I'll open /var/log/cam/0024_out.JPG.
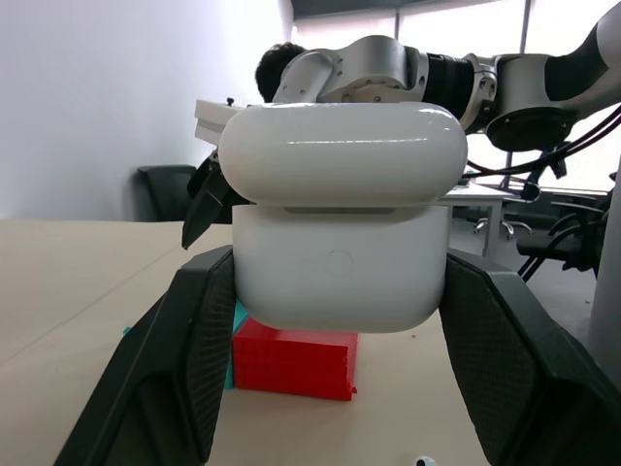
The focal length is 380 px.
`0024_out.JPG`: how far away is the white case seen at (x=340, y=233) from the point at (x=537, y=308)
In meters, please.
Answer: approx. 0.040 m
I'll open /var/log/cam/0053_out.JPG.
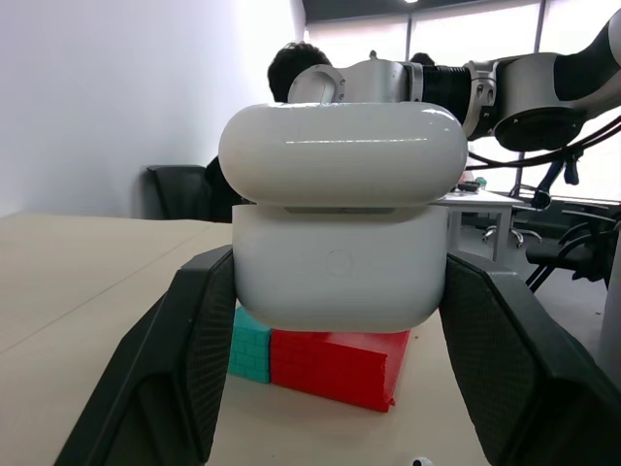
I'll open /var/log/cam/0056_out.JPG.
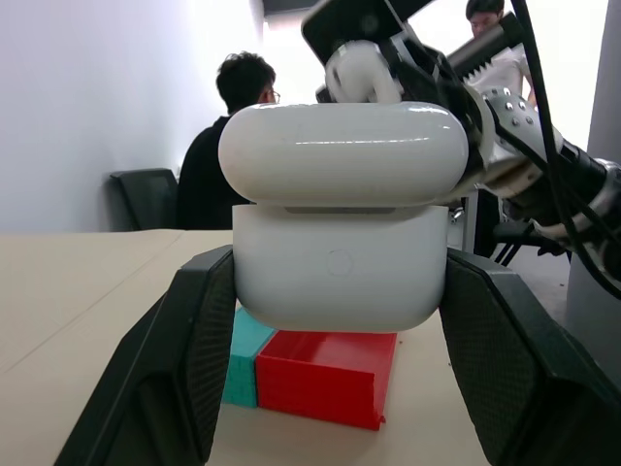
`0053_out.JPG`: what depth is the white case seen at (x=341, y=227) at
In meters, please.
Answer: approx. 0.086 m
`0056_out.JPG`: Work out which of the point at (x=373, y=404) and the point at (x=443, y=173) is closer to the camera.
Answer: the point at (x=443, y=173)
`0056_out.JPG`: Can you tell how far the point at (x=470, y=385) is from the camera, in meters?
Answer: approx. 0.077 m
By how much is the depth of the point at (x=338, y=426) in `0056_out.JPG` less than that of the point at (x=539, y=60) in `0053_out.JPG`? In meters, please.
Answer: 0.063 m
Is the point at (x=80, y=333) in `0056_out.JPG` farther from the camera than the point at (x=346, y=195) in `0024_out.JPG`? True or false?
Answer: true
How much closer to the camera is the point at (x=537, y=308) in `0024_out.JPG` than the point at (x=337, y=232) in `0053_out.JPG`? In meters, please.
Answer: 0.020 m
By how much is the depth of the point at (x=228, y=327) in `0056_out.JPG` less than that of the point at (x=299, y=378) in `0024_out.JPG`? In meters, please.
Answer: 0.144 m
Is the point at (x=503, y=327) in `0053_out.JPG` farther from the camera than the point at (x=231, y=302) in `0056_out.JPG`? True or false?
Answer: false
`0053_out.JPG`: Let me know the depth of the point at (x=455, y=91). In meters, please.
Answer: approx. 0.318 m
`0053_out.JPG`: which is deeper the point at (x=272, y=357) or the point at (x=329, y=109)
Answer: the point at (x=272, y=357)
